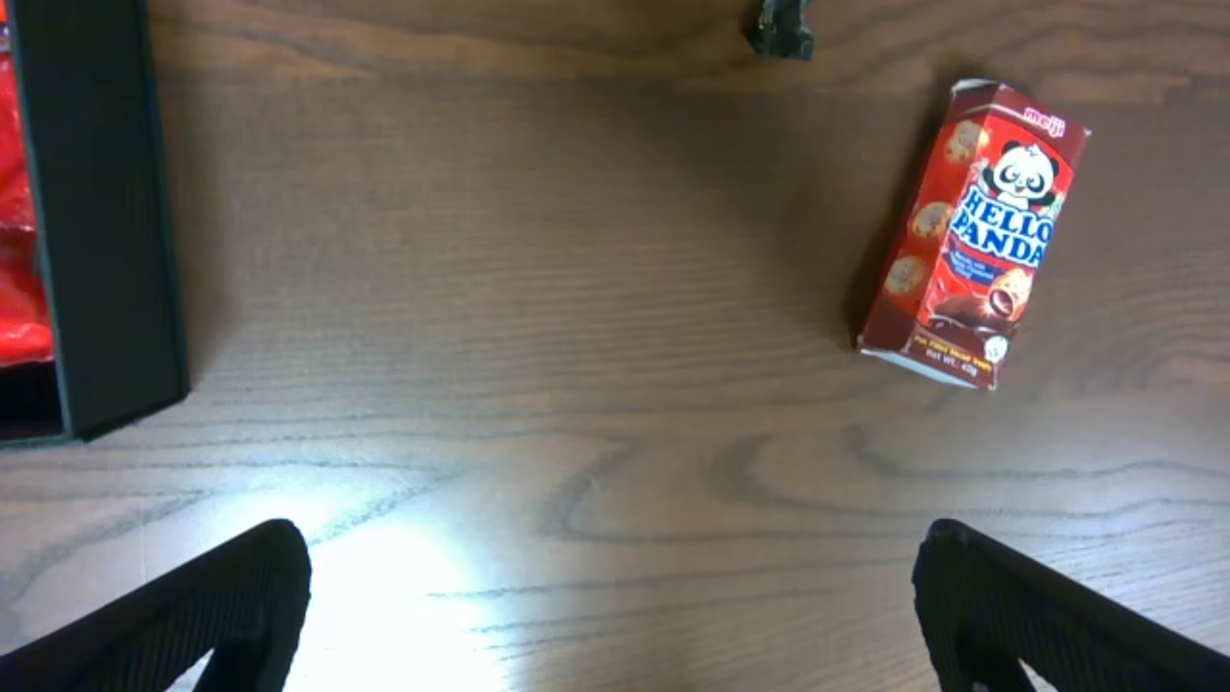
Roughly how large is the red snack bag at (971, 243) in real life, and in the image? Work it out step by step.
Actual size ≈ 14.4 cm
Endpoints: (923, 373), (1027, 98)
Apparent size = √((1027 − 923)² + (373 − 98)²) = 294 px
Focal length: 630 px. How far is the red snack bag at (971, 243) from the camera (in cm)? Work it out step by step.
Depth = focal length × actual size / apparent size = 630 × 14.4 / 294 = 30.9 cm
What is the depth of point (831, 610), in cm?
35.4
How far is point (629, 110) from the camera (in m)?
0.305
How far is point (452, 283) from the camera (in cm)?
29.0
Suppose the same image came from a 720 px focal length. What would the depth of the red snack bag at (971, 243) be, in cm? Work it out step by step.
Depth = focal length × actual size / apparent size = 720 × 14.4 / 294 = 35.3 cm
